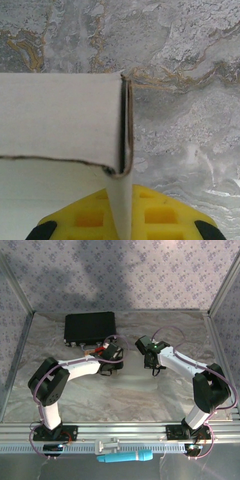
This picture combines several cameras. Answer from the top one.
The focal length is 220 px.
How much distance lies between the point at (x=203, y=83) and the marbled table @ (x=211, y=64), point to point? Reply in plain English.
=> That's roughly 18 millimetres.
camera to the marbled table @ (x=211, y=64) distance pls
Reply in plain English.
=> The marbled table @ (x=211, y=64) sits about 184 millimetres away.
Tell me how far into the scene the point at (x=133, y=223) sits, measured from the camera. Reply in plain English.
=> It's 64 millimetres away.
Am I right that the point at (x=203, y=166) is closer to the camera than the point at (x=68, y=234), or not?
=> No.
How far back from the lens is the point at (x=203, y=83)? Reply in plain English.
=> 183 millimetres.
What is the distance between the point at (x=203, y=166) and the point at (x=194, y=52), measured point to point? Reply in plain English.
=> Roughly 98 millimetres.
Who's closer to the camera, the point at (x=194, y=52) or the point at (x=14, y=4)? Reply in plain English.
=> The point at (x=14, y=4), it seems.
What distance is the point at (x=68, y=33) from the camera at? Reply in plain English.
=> 164 millimetres from the camera.
